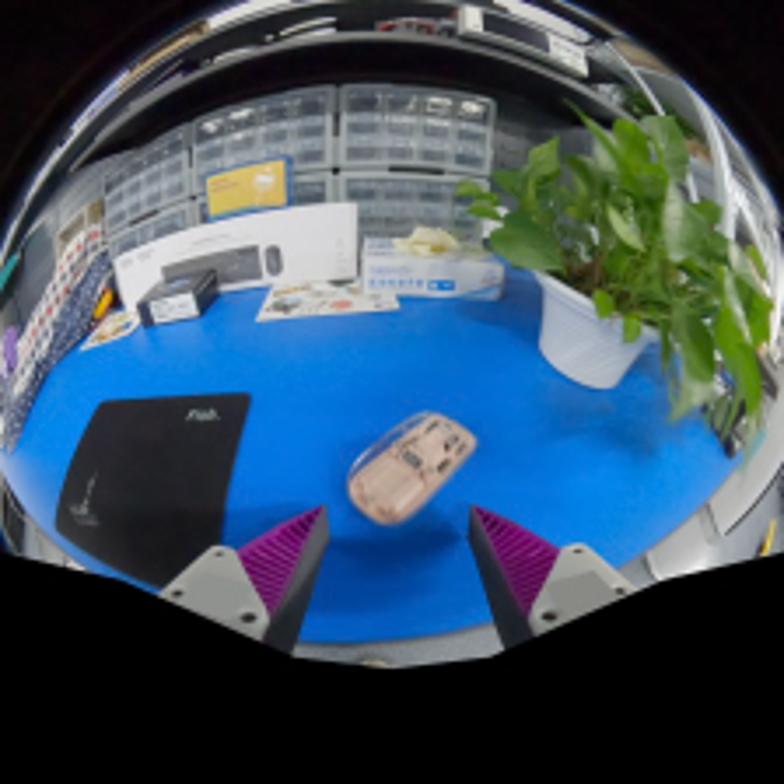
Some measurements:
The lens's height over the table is 203 millimetres.
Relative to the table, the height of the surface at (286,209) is 142 millimetres.
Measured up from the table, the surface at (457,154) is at 245 millimetres.
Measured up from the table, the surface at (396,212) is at 114 millimetres.
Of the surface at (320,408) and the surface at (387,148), the surface at (387,148) is higher.
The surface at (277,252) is 66 millimetres above the table.
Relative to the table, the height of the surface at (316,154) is 239 millimetres.
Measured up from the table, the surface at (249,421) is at 0 millimetres.
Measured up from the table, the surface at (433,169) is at 206 millimetres.
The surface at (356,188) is 165 millimetres above the table.
